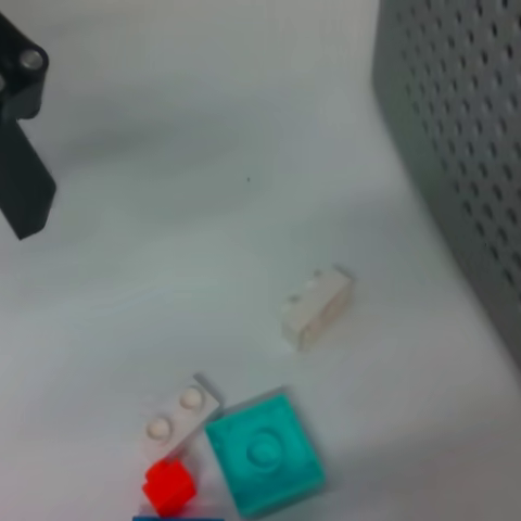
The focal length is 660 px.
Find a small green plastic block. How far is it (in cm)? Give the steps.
Position in the image: (264, 450)
Edges: (224, 473), (307, 439)
Size in the image = sqrt((307 - 224)**2 + (473 - 439)**2) = 90 px
Real size ~ 3.1 cm
Depth = focal length * real size / size in the image = 660 * 3.1 / 90 = 22.7 cm
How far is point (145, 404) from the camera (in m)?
0.25
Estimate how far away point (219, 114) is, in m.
0.33
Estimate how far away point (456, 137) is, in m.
0.24
